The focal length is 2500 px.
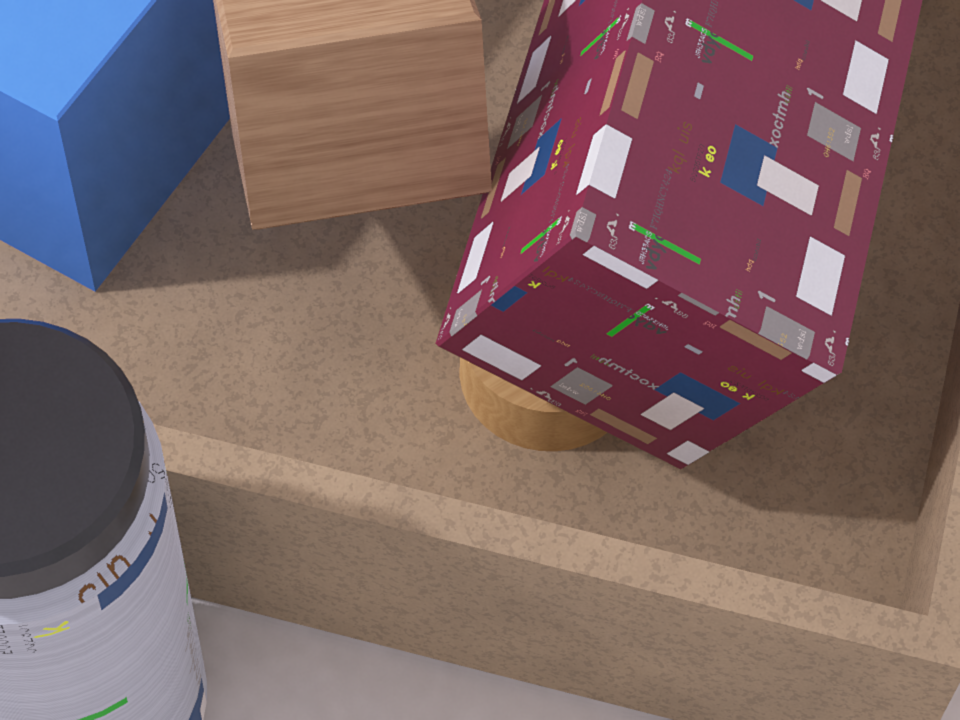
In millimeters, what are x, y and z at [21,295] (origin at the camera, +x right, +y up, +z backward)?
(-127, 18, -690)

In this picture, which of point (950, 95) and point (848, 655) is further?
point (950, 95)

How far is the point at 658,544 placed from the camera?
2.162 ft

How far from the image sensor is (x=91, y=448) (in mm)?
506

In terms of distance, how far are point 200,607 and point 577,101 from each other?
0.166 m

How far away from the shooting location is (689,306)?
1.897 ft

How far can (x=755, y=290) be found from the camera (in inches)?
22.98

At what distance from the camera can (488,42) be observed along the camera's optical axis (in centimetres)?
73.5

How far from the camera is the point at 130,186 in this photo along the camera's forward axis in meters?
0.678

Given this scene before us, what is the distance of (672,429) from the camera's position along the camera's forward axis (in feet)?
2.061

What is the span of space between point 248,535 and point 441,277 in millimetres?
120

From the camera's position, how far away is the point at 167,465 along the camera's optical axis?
58.7 cm

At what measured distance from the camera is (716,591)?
575 mm

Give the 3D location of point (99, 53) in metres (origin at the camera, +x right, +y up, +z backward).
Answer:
(-0.095, 0.077, -0.626)

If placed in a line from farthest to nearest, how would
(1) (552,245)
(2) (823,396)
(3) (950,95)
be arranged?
(3) (950,95) > (2) (823,396) > (1) (552,245)

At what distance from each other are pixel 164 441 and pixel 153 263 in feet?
0.385

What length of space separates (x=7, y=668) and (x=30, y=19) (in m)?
0.183

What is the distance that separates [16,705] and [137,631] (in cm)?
3.3

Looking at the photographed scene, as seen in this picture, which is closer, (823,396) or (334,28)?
(334,28)

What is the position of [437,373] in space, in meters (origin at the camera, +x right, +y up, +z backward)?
(-0.012, -0.004, -0.682)

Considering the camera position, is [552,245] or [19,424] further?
[552,245]

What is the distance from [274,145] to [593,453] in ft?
0.408

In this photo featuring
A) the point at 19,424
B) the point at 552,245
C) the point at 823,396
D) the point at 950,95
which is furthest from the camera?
the point at 950,95
